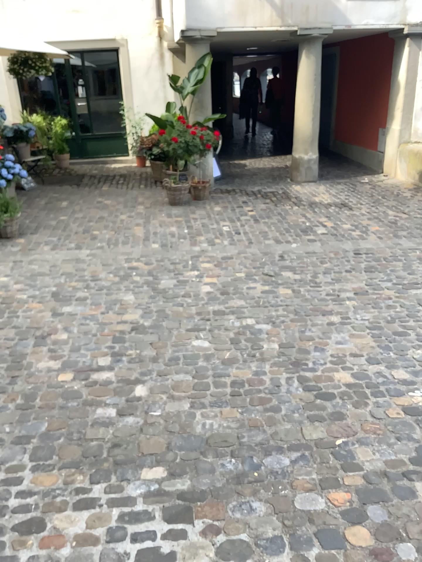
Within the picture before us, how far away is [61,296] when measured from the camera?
11.9 feet

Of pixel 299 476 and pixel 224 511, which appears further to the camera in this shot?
pixel 299 476

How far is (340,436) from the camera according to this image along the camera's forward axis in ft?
7.17

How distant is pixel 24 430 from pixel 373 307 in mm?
2486

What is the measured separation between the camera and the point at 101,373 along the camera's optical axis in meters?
2.65

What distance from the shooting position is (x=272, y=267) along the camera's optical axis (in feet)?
13.9

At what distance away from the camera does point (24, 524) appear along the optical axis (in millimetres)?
1708

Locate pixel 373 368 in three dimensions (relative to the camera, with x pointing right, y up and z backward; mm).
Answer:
(940, -541, -2715)

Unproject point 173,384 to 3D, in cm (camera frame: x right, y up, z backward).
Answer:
(-20, -60, -257)

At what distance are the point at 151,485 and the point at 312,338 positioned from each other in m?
1.52

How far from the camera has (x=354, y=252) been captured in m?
4.64

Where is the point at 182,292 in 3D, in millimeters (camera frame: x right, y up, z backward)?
(-218, -135, -3729)

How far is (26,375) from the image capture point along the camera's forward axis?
262 cm

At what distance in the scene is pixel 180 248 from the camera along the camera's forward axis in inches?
186

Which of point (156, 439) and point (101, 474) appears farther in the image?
point (156, 439)

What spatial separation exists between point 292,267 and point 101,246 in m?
1.94

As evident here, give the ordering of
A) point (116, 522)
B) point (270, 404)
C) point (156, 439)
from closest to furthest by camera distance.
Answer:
point (116, 522), point (156, 439), point (270, 404)

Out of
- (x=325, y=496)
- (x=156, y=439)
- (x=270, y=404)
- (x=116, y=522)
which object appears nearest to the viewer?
(x=116, y=522)

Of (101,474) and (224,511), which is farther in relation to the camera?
(101,474)

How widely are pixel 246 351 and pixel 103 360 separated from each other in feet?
2.82

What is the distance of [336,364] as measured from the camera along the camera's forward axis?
9.04 ft

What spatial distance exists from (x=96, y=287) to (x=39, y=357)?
1075 mm

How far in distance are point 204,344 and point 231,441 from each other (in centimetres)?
89
